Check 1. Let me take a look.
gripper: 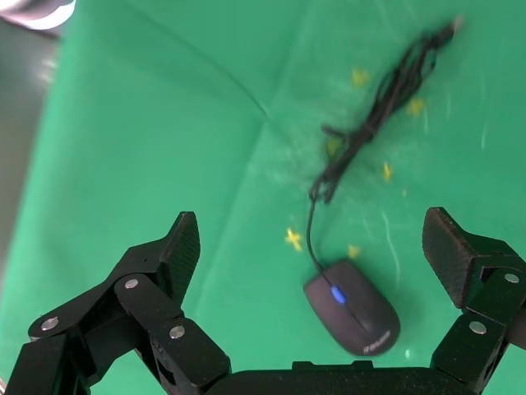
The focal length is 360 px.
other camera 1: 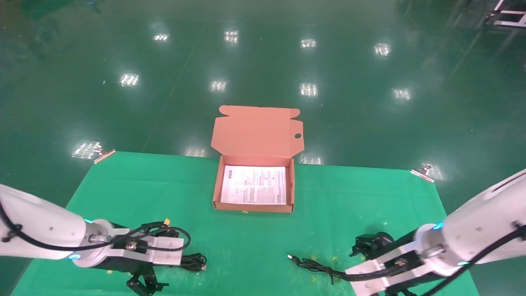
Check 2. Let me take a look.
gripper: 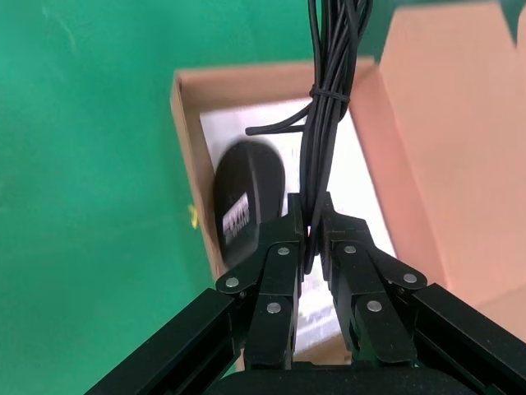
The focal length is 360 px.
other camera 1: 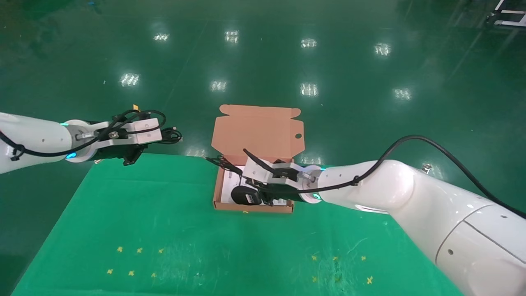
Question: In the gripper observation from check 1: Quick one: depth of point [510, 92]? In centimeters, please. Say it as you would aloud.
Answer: twenty-eight centimetres

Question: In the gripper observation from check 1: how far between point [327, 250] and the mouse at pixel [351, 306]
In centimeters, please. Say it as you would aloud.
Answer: five centimetres

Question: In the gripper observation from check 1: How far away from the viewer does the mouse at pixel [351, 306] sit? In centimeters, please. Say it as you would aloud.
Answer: thirty-one centimetres

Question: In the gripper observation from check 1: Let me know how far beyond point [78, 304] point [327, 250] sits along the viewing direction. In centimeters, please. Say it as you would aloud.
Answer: twenty-one centimetres

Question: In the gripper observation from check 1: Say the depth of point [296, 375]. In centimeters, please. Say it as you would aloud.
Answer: seven centimetres

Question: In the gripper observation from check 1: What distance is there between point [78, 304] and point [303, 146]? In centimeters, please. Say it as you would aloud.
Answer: twenty-one centimetres

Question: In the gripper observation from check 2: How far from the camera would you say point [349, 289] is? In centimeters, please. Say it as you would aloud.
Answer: nine centimetres

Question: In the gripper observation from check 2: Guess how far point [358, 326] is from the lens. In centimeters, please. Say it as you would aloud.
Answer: eight centimetres

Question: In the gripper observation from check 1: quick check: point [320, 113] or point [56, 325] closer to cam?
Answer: point [56, 325]

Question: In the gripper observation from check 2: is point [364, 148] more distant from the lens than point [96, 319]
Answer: yes

